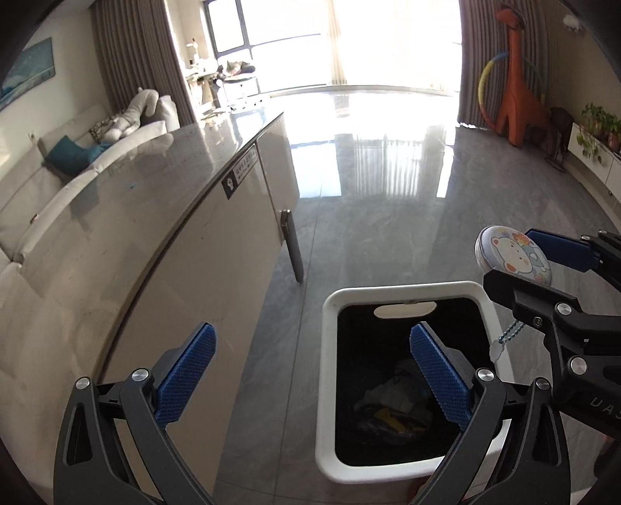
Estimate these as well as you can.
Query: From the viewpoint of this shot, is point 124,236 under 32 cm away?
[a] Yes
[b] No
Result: [a]
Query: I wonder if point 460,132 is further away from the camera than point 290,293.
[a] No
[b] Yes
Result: [b]
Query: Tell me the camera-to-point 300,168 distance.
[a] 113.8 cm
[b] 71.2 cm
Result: [a]
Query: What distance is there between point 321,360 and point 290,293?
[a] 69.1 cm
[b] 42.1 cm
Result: [b]
